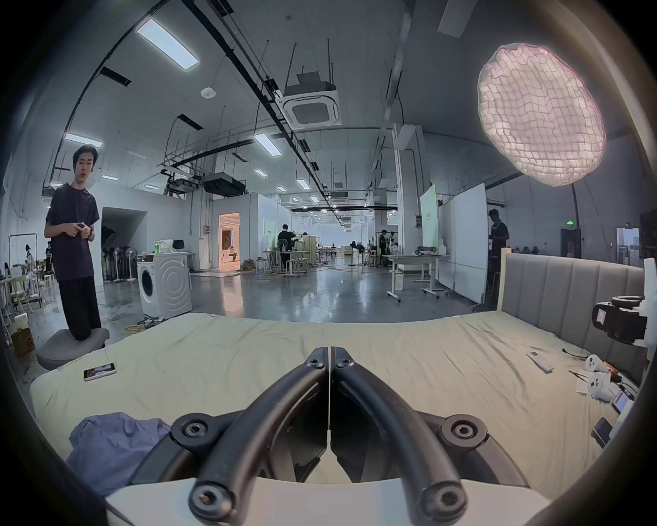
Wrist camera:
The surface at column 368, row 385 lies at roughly 7cm from the camera.
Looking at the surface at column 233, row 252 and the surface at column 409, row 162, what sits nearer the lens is the surface at column 409, row 162.
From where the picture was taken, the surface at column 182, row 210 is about 610cm away.
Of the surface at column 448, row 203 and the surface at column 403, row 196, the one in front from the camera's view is the surface at column 448, row 203.
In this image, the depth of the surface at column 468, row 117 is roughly 367cm.
